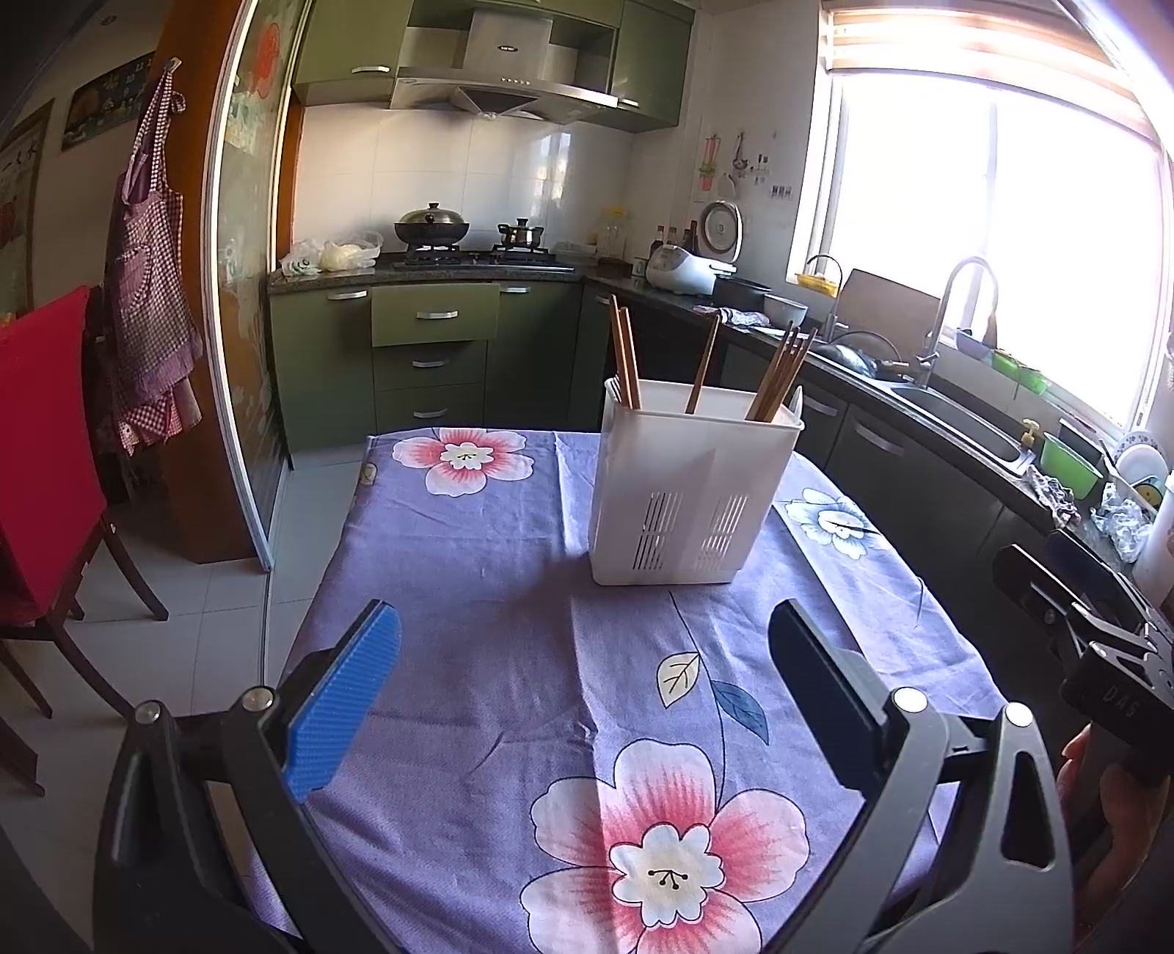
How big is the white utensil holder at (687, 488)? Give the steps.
Actual size ≈ 15.5 cm
Edge pixels: (690, 583), (700, 396)
Size in pixels = √((700 - 690)² + (583 - 396)²) = 187 px
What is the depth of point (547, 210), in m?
2.064
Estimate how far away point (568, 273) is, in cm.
173.6
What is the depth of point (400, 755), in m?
0.214
